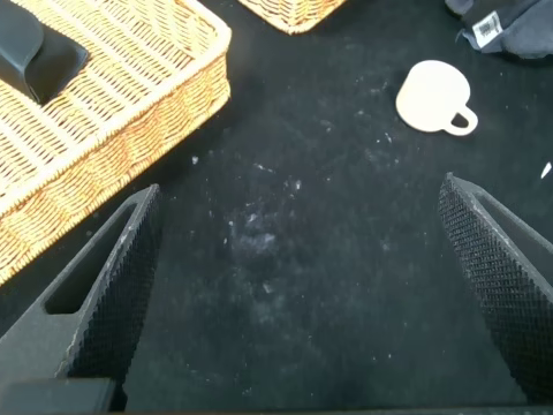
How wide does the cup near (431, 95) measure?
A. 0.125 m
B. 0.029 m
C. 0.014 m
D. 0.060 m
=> D.
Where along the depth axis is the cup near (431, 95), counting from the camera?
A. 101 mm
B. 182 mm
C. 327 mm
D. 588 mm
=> C.
